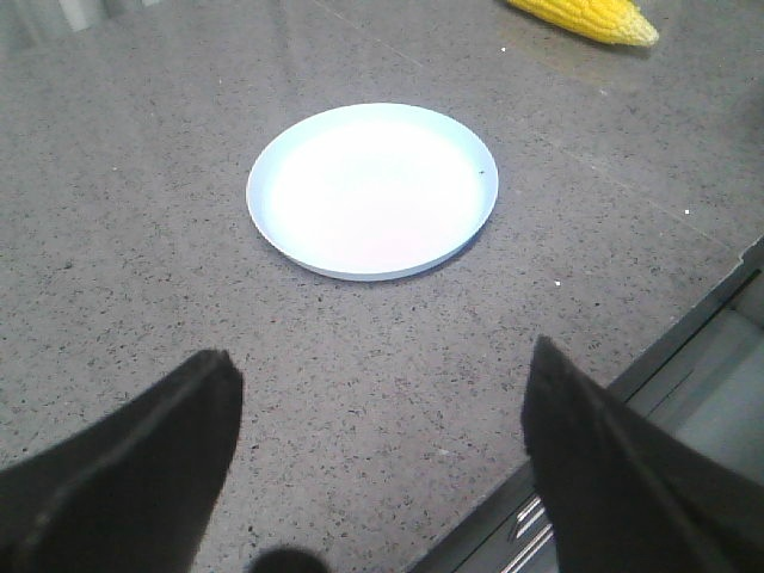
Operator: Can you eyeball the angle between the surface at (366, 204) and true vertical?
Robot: About 90°.
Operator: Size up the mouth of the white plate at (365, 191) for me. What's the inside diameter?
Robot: About 6.7 inches.
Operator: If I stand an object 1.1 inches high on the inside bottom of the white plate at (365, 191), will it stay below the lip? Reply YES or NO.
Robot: NO.
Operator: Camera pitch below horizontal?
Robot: About 52°.
